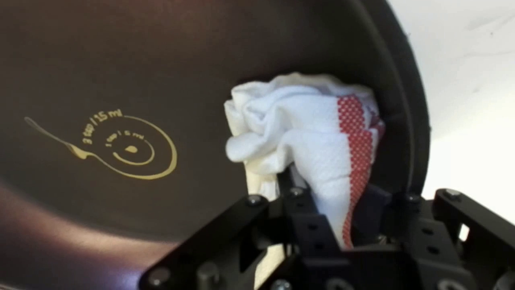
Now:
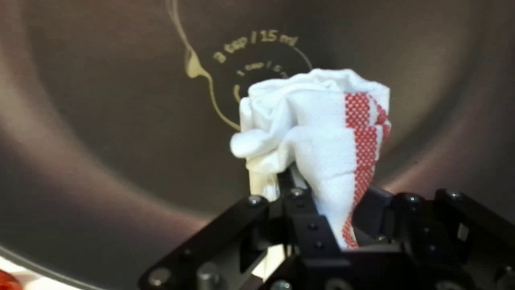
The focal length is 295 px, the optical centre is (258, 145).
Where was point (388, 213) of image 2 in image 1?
on the gripper
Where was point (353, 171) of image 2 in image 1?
moved
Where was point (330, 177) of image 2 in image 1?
moved
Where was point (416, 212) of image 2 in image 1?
on the gripper
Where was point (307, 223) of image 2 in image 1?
on the gripper
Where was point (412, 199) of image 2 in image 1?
on the gripper
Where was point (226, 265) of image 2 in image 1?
on the gripper
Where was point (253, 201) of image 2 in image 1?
on the gripper
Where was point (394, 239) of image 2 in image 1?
on the gripper
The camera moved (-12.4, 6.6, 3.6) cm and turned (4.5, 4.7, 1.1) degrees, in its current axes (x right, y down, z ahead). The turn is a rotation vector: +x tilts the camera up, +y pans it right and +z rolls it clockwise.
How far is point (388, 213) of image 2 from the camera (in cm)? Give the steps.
Same point in image 1: it moves with the camera, so can't triangulate
Depth ~ 10.5 cm
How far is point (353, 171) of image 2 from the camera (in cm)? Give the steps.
Same point in image 1: it moved, so can't triangulate
Depth ~ 12.7 cm
